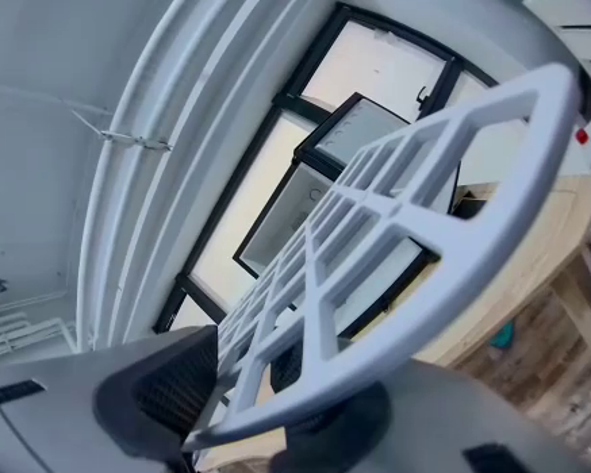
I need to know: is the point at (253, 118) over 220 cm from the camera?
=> nope
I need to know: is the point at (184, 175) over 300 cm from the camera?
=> nope
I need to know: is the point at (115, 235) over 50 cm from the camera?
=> yep
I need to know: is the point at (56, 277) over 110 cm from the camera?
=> yep
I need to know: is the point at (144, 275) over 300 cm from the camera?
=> nope
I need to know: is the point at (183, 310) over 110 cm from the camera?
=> yep
